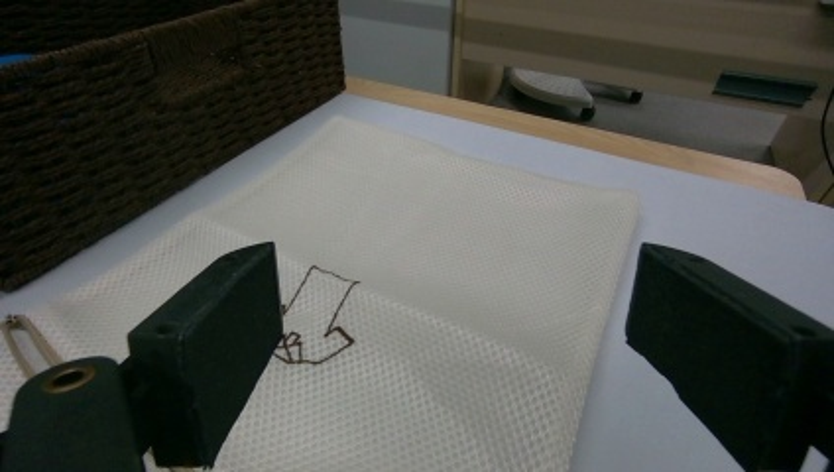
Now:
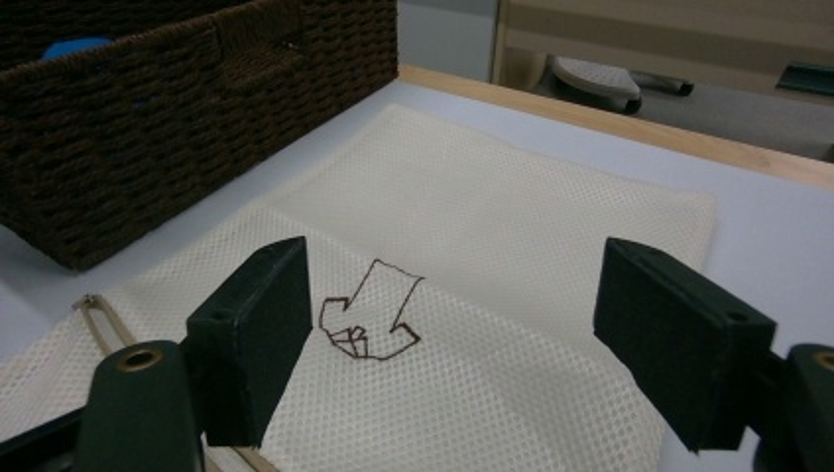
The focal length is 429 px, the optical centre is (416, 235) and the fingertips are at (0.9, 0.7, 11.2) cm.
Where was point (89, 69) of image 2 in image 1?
[7, 85]
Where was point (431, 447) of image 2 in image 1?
[361, 445]
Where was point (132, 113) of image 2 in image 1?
[58, 128]
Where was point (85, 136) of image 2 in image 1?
[6, 153]
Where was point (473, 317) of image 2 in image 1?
[404, 317]
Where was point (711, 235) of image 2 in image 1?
[634, 229]
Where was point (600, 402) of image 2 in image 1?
[522, 391]
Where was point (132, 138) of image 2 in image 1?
[60, 154]
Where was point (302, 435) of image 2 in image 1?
[232, 442]
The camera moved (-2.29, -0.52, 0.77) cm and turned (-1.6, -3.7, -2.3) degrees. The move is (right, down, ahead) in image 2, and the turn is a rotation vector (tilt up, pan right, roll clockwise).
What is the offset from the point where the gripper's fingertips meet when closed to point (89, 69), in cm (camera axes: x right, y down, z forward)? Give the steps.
Same point in image 1: (7, 85)
Lens distortion: small
Corrected for the turn = (7, 85) rotated by (1.6, 3.7, 2.3) degrees = (59, 65)
Shift in x = 59 − 89 = -30 px
Pixels from centre = 59 − 416 = -357 px
Depth = (focal length × move right − pixels from centre × move ahead) ÷ shift = (429 × (-2.29) − (-357) × 0.77) ÷ (-30) = (-982.41 − (-274.89)) ÷ (-30) = -707.52 ÷ (-30) = 23.6 cm
Right of the camera ≈ -18.2 cm
Down from the camera ≈ -9.2 cm
From the fingertips = (right, down, depth) − fingertips = (-18.2, -9.2, 23.6) − (0.9, 0.7, 11.2) = (-19.1, -9.9, 12.4) cm
If I closed now, would that point be between the fingertips? no
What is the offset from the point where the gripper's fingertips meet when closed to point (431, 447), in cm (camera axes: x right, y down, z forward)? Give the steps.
Same point in image 1: (361, 445)
Lens distortion: small
Corrected for the turn = (361, 445) rotated by (1.6, 3.7, 2.3) degrees = (382, 427)
Shift in x = 382 − 431 = -49 px
Pixels from centre = 382 − 416 = -34 px
Depth = (focal length × move right − pixels from centre × move ahead) ÷ shift = (429 × (-2.29) − (-34) × 0.77) ÷ (-49) = (-982.41 − (-26.18)) ÷ (-49) = -956.23 ÷ (-49) = 19.5 cm
Right of the camera = (x − centre x) × depth ÷ focal length = (431 − 416) × 19.5 ÷ 429 = 0.7 cm
Down from the camera = (y − centre y) × depth ÷ focal length = (447 − 235) × 19.5 ÷ 429 = 9.6 cm
From the fingertips = (right, down, depth) − fingertips = (0.7, 9.6, 19.5) − (0.9, 0.7, 11.2) = (-0.2, 8.9, 8.3) cm
If I closed now, would that point be between the fingertips? no
